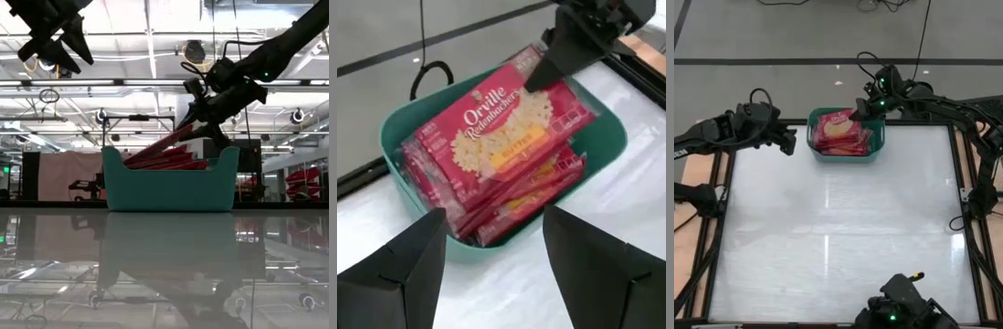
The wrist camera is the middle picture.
> How far ahead along the tool axis is the top bag at <497, 128> from the TCP in mm? Leave out the unit.
219
> Is the gripper lined up with the top bag at <497, 128> to within 9 mm?
No
